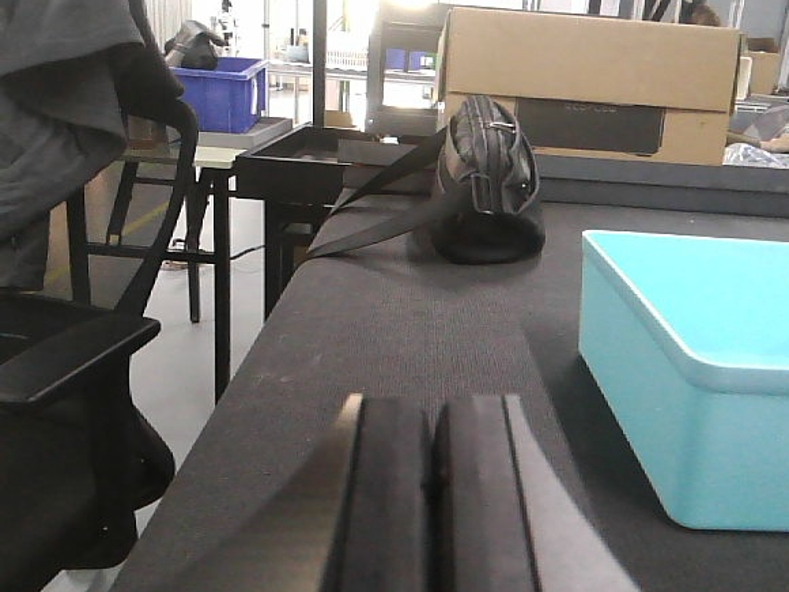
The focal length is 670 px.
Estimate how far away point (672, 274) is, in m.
0.538
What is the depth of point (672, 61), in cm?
107.3
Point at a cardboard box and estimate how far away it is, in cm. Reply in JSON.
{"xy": [593, 86], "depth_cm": 108.0}
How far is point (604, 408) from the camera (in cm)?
46.8
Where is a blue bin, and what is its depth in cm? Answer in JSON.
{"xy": [727, 346], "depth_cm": 55.4}
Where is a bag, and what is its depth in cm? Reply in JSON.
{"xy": [482, 212], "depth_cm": 71.9}
